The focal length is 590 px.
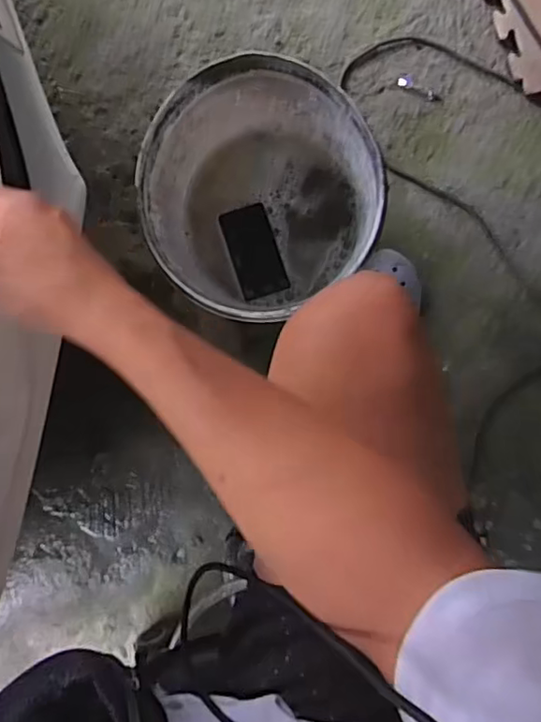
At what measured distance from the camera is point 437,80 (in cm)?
93.7

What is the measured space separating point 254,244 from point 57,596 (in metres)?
0.675

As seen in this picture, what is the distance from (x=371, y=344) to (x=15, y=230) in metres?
0.239

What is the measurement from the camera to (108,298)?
345mm

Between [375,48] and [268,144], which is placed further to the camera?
[375,48]

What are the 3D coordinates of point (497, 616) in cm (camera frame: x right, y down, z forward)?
(10.7, 11.7, 29.4)

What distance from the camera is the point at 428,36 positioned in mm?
944

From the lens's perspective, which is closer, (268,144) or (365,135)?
(365,135)

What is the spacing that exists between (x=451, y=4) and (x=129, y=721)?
1.062 metres

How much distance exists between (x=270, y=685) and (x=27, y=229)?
342 millimetres

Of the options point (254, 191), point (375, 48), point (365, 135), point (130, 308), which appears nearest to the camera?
point (130, 308)

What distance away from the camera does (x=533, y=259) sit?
967 mm

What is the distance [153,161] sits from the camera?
0.698m

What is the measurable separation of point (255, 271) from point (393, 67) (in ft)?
1.453

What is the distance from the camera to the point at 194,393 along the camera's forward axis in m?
0.348

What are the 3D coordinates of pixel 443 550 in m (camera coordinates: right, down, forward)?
(0.093, 0.099, 0.333)

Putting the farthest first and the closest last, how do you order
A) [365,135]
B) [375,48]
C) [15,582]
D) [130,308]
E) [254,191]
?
[15,582] > [375,48] > [254,191] > [365,135] > [130,308]

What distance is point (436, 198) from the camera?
3.160 feet

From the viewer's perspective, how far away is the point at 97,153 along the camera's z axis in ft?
3.287

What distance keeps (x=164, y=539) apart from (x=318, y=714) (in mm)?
634

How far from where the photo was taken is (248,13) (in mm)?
965

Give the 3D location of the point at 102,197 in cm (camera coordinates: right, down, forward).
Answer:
(-29.7, -29.4, 100.9)

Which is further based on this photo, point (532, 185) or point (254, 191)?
point (532, 185)
